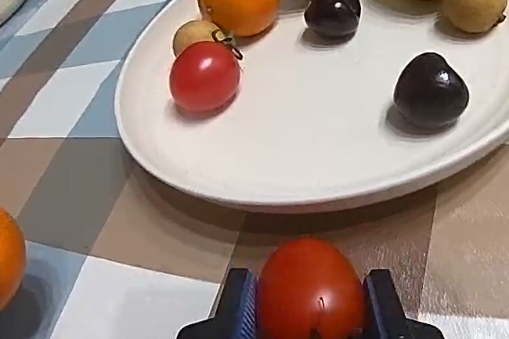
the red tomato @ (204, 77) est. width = 1.2 inches
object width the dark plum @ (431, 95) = 1.0 inches
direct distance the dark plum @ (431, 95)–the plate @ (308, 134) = 2.0 inches
